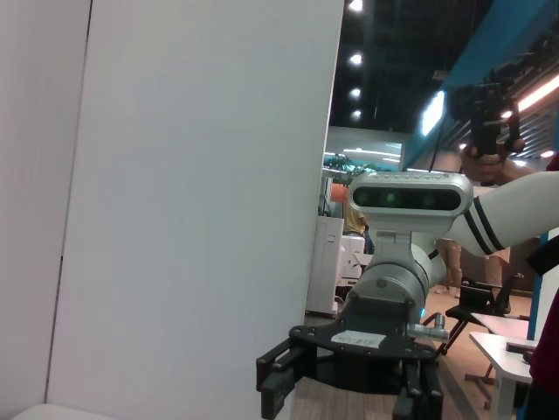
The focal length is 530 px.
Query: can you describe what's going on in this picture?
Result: a plain white panel fills much of the left side, and a white robot arm with a camera and a black gripper shows up on the right. behind it is an indoor space with tables, a chair, some people and bright ceiling lights. someone at the right edge is holding up a black device.
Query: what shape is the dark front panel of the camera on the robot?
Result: it's a long rectangle with rounded ends.
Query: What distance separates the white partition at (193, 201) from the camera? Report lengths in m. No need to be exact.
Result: 0.80
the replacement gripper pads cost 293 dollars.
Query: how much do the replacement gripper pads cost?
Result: 293 dollars
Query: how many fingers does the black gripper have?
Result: it has two fingers.
